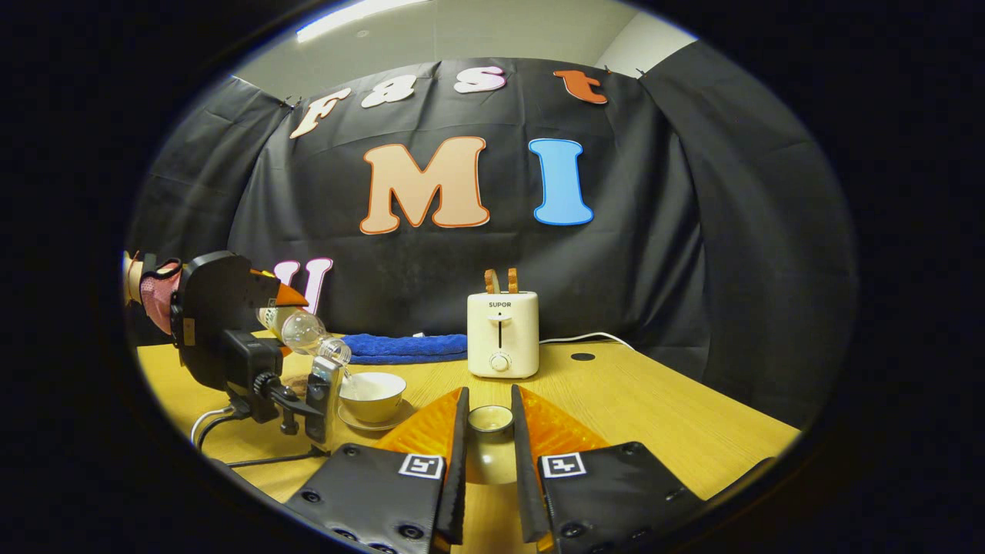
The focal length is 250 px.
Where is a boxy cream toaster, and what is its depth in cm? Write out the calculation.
Location: (503, 335)
Endpoints: (466, 324), (538, 324)
Size in the image = 538 - 466 = 72 px
Real size ≈ 12.8 cm
Depth = focal length * real size / size in the image = 250 * 12.8 / 72 = 44.4 cm
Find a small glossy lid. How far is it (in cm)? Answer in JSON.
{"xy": [490, 418], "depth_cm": 11.8}
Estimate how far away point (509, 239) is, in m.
0.67
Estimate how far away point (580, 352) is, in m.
0.55
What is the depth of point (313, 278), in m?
0.68
